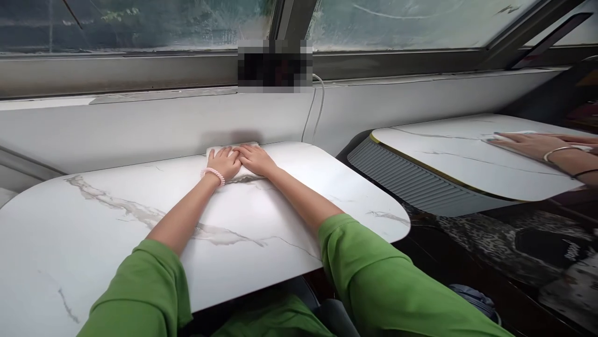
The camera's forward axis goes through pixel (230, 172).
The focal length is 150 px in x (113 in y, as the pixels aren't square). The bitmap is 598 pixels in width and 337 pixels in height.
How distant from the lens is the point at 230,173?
0.347 m

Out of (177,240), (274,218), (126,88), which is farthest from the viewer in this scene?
(126,88)

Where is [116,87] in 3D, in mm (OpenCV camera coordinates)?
(-275, -271, 359)

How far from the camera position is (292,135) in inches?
20.96

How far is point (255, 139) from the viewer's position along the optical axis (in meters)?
0.488

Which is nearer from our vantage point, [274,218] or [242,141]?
[274,218]

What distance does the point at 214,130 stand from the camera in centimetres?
40.9

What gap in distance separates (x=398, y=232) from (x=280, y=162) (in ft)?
0.997

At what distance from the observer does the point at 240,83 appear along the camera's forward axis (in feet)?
1.263

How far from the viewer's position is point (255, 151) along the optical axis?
1.316ft

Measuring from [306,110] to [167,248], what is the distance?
0.540 metres

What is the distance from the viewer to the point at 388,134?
0.574m

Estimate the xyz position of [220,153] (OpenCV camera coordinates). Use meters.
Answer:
(-0.029, -0.066, 0.405)

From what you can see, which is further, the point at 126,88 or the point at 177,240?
the point at 126,88

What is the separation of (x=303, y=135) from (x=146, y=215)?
1.877 ft

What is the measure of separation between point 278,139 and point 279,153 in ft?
0.293

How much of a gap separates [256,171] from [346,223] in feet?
0.648

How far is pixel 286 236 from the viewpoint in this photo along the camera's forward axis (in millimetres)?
269

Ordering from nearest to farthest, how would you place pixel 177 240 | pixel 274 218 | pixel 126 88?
pixel 177 240 → pixel 274 218 → pixel 126 88

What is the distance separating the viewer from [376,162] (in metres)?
0.547

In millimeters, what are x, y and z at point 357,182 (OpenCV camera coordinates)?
(318, 34, 374)

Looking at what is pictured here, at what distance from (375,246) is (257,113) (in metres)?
0.412
